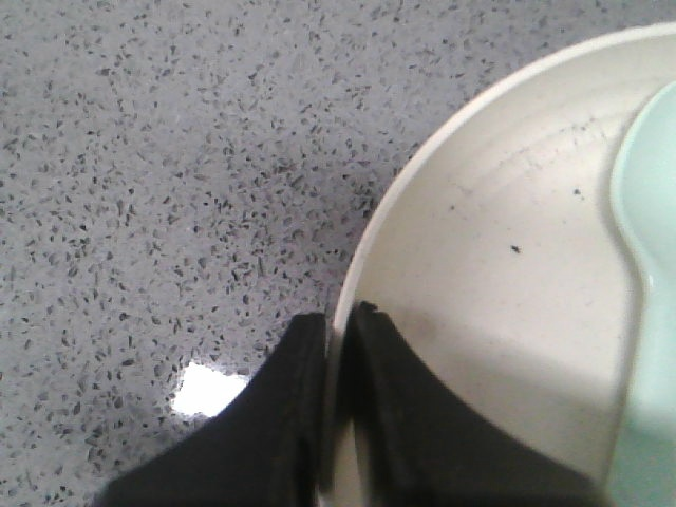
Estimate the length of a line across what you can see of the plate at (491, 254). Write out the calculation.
Physical size: about 7.0 cm
Opposite edges: (383, 197), (625, 249)
Size in the image = sqrt((625 - 383)^2 + (249 - 197)^2) = 248 px
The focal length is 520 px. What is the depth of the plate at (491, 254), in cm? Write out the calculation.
Distance = focal length * physical size / size in the image = 520 * 7.0 / 248 = 14.7 cm
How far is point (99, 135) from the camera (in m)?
0.17
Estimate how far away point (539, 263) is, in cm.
14.4
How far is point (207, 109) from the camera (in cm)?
16.4
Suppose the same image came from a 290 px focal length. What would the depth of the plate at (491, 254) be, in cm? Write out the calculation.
Distance = focal length * physical size / size in the image = 290 * 7.0 / 248 = 8.2 cm
